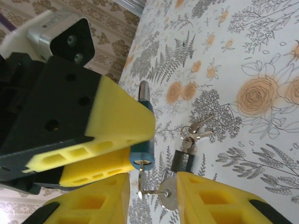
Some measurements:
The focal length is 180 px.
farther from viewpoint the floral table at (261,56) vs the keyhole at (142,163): the floral table
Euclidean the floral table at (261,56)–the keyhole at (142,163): 7 in
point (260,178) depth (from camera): 6 in
